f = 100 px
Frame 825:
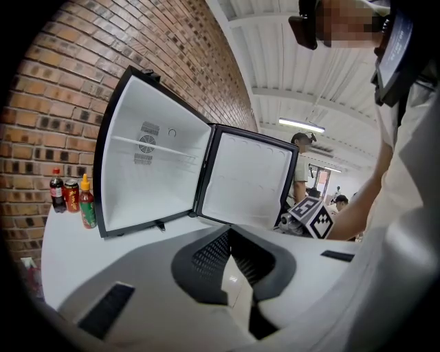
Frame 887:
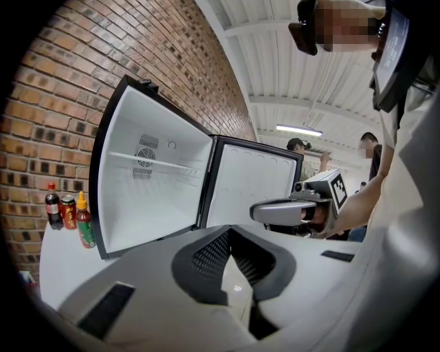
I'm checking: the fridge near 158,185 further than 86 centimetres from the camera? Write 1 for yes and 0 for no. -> 0
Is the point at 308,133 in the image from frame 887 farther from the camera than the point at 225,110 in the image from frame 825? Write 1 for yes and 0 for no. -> 1
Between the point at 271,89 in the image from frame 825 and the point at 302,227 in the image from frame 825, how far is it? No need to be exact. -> 244 centimetres
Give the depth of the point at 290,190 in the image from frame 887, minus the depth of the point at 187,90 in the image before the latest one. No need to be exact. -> -21 centimetres
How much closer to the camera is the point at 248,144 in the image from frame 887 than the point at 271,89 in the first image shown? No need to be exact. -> 119 centimetres
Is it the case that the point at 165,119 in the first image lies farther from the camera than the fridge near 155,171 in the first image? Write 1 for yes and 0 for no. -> 0
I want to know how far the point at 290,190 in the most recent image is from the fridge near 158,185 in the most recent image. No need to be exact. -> 63 centimetres
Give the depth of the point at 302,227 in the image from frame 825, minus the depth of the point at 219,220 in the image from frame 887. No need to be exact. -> -27 centimetres
